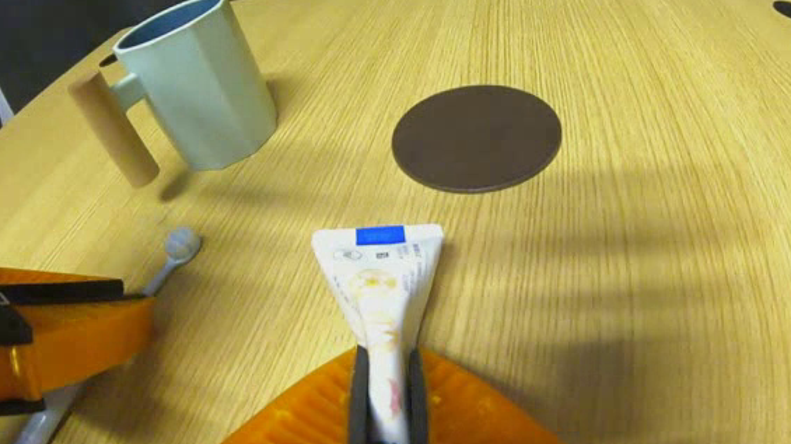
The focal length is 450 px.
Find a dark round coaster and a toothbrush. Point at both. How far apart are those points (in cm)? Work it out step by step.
Dark round coaster: pixel (473, 142), depth ≈ 22.4 cm
Toothbrush: pixel (182, 240), depth ≈ 20.7 cm
Offset across the image ≈ 15.7 cm
Depth offset = 22.4 - 20.7 = 1.7 cm
Distance = √(offset across the image² + depth offset²) = √(15.7² + 1.7²) = 15.8 cm
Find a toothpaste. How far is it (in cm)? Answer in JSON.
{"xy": [374, 261], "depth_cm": 15.7}
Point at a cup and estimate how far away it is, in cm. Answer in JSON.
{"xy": [182, 51], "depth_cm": 20.5}
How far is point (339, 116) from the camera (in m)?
0.27
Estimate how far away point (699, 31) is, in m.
0.26
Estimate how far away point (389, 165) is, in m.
0.23
